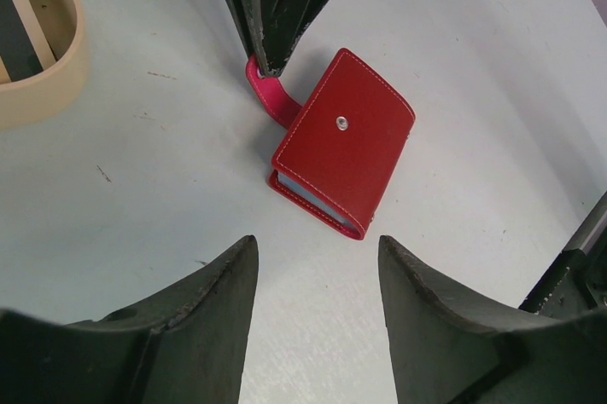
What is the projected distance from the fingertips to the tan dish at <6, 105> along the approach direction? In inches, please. 1.9 inches
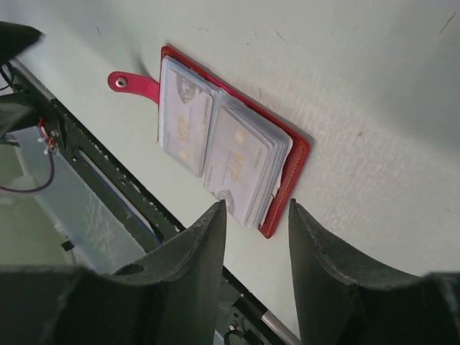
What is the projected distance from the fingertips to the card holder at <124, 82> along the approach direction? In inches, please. 6.7 inches
